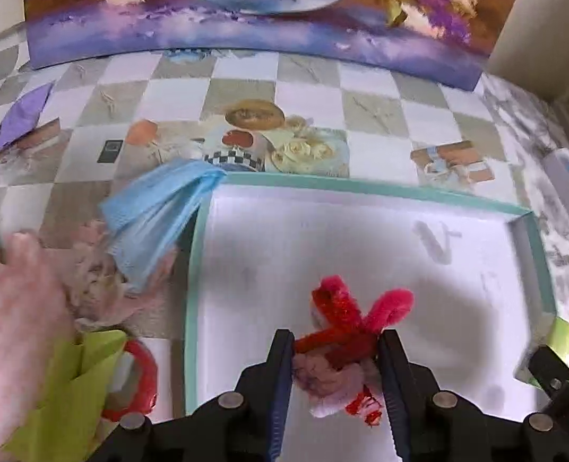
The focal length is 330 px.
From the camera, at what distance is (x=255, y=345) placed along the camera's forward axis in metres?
0.203

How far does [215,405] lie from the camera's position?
0.074 m

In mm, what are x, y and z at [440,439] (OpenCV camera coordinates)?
(35, 49, 58)

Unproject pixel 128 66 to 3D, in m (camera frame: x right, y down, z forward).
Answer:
(-0.180, -0.185, 0.303)

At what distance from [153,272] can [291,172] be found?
0.460 ft

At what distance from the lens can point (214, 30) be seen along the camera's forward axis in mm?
305

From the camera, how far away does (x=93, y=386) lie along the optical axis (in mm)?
160

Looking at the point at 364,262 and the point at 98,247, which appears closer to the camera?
the point at 98,247

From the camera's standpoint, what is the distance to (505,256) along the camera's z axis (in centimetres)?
25.3

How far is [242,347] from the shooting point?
20.1 centimetres

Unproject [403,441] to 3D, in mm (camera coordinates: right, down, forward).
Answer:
(28, 52, 64)

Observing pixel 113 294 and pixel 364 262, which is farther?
pixel 364 262

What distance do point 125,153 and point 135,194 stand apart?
0.109 meters

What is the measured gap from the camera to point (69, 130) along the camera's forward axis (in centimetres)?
26.2

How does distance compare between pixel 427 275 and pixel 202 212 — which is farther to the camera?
pixel 427 275

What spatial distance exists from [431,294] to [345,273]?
0.072 m

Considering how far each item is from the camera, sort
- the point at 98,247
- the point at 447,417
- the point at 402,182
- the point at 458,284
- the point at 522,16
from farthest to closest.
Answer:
the point at 522,16 > the point at 402,182 > the point at 458,284 > the point at 98,247 > the point at 447,417

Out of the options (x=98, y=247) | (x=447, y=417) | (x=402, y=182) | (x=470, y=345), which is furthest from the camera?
(x=402, y=182)

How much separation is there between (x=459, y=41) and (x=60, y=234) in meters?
0.454

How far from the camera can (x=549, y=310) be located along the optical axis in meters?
0.213

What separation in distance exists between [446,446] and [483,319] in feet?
0.704

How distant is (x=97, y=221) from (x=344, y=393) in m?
0.198

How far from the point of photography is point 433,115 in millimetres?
315
